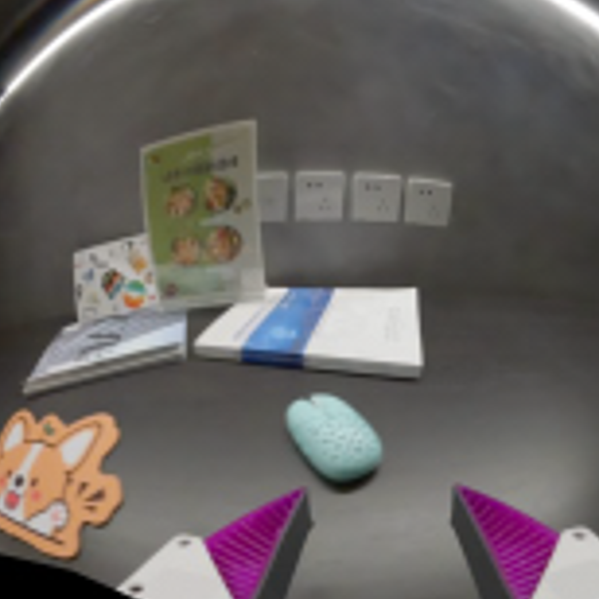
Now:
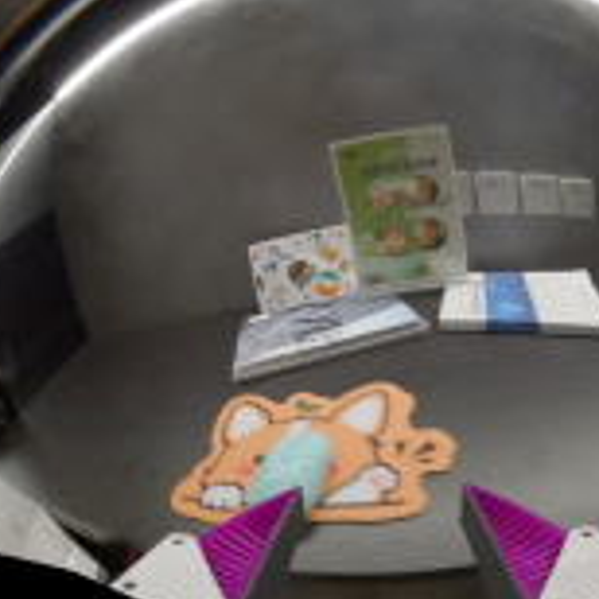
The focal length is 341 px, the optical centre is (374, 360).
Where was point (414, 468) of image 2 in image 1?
[80, 514]
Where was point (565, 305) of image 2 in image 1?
[359, 332]
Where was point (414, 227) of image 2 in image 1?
[207, 236]
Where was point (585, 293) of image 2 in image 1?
[399, 318]
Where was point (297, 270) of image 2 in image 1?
[109, 279]
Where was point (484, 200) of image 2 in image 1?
[301, 204]
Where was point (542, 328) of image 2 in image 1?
[307, 361]
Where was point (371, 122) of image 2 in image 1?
[195, 121]
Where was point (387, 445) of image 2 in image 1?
[74, 483]
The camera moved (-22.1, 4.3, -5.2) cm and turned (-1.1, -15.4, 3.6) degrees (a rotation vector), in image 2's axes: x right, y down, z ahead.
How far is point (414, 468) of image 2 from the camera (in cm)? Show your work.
In image 1: (80, 514)
Lens distortion: too large to triangulate
Depth by eye: about 29.3 cm
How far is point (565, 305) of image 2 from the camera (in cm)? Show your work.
In image 1: (359, 332)
Lens distortion: too large to triangulate
Depth by eye: about 49.8 cm
